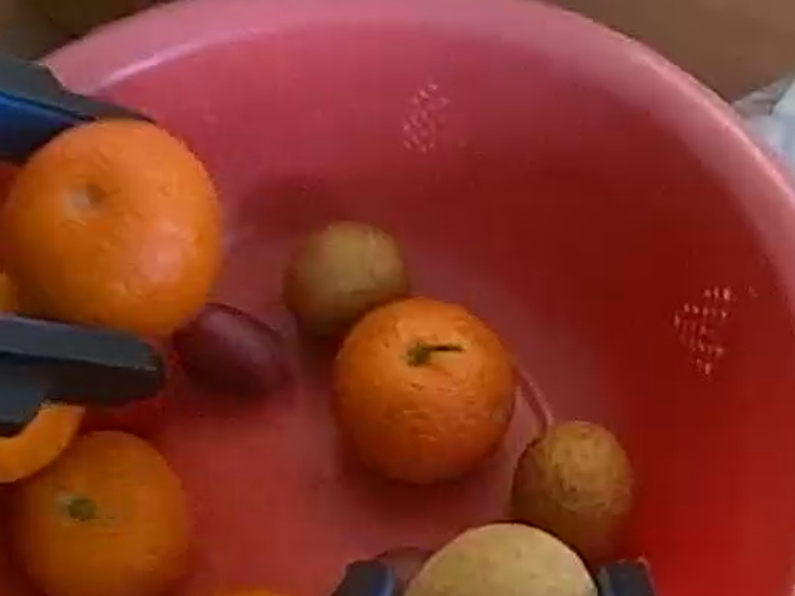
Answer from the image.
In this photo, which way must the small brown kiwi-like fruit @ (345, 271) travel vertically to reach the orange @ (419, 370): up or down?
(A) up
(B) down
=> B
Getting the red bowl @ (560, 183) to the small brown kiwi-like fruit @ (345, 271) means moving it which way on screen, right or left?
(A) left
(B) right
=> A
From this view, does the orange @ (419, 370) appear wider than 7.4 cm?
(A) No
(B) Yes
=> A
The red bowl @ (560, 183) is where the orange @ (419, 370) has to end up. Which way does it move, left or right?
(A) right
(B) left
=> A
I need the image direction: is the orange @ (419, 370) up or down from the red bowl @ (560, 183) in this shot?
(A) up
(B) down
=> B
